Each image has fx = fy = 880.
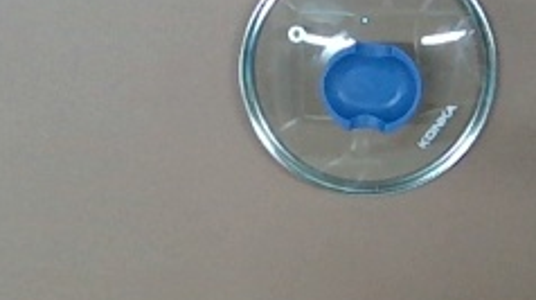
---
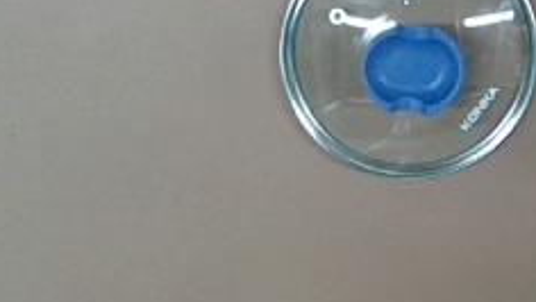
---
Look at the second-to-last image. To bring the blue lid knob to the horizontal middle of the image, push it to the left.
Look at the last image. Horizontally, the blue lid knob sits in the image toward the right.
